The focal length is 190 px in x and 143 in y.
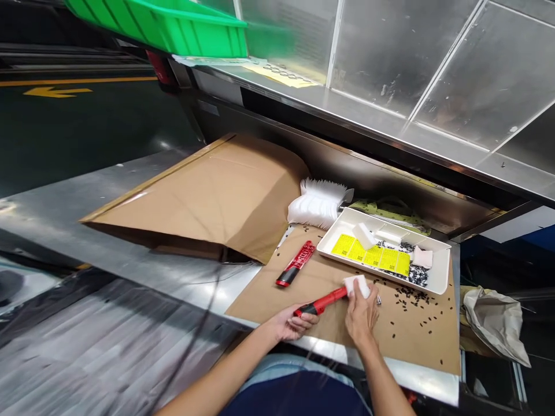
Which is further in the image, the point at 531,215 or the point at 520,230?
the point at 520,230

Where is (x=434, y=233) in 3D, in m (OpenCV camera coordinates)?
(0.591, 0.139, 0.586)

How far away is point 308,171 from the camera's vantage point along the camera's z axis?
72.1cm

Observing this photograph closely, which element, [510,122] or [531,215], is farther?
[531,215]

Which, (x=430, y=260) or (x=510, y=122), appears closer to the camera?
(x=510, y=122)

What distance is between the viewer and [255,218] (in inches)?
20.05

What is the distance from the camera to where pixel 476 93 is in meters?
0.235

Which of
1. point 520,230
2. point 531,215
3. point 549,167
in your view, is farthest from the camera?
point 520,230

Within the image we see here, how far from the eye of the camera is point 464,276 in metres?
0.906

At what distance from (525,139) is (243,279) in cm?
78.4

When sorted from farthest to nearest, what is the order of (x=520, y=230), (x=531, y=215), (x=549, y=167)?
(x=520, y=230), (x=531, y=215), (x=549, y=167)

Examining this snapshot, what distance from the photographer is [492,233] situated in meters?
0.426

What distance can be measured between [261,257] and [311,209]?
0.203 metres

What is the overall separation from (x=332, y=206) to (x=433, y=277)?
41.9cm

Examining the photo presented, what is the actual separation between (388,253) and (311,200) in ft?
1.078

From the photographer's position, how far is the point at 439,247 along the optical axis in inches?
18.16

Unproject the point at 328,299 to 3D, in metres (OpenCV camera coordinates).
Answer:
(0.107, 0.278, 0.431)

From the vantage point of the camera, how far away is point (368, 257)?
0.523 meters

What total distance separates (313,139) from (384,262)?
545 millimetres

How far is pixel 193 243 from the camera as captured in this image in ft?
2.052

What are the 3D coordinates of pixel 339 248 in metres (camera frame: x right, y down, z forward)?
(0.172, 0.163, 0.555)

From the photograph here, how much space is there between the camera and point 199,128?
34.89 inches

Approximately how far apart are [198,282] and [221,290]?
0.183 feet
